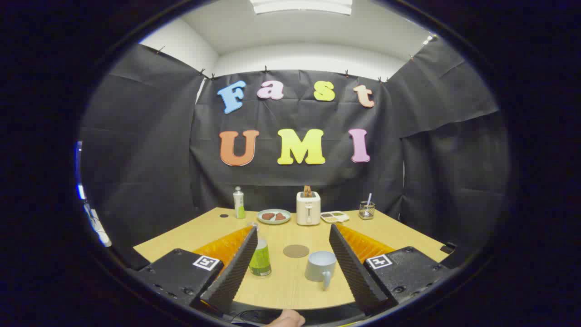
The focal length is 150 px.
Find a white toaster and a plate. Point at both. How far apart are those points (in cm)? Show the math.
White toaster: at (308, 208), depth ≈ 69.7 cm
Plate: at (274, 216), depth ≈ 79.3 cm
Difference in the image plane ≈ 20.8 cm
Depth difference = 79.3 - 69.7 = 9.6 cm
Distance = √(difference in the image plane² + depth difference²) = √(20.8² + 9.6²) = 22.9 cm
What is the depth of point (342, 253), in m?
0.10
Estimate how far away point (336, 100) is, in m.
1.09
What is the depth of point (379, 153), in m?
1.04
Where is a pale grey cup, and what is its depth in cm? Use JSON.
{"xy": [321, 267], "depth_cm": 25.5}
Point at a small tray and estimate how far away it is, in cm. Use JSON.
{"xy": [335, 217], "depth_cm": 76.3}
